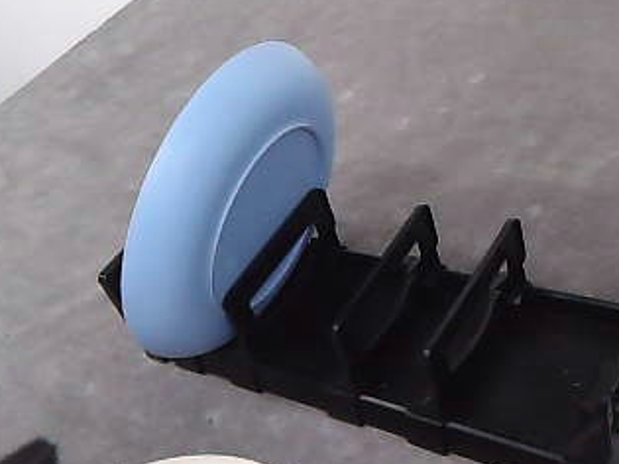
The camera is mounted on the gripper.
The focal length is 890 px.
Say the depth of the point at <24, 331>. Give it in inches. 26.7
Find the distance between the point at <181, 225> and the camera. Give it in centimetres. 45.3
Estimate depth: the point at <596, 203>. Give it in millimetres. 581
